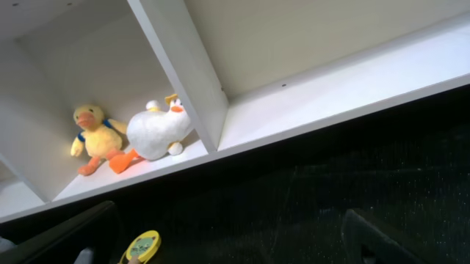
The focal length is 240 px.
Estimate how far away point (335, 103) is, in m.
0.312
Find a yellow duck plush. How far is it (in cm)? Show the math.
Pixel: (98, 136)
Edges: (96, 169), (101, 109)
Apparent span = √((101 − 96)² + (169 − 109)²) = 60 px
Actual span ≈ 11.7 cm
Distance from the camera = focal length × actual span ÷ apparent span = 240 × 11.7 ÷ 60 = 46.8 cm
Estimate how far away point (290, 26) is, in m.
0.427
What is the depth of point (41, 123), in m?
0.432
